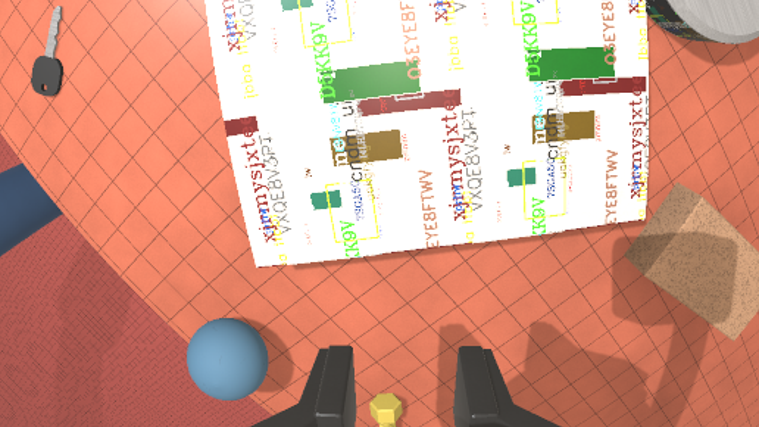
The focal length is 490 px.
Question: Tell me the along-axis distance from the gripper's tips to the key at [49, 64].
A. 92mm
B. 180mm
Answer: A.

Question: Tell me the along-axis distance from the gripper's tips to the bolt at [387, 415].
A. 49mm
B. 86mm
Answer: B.

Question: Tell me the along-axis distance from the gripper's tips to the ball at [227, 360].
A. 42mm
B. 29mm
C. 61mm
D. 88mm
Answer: C.

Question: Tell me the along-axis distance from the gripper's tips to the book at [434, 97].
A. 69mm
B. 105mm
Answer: A.

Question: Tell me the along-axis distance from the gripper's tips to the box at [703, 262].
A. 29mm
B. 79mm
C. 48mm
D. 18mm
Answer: B.

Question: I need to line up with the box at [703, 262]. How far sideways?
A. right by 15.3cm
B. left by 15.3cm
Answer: A.

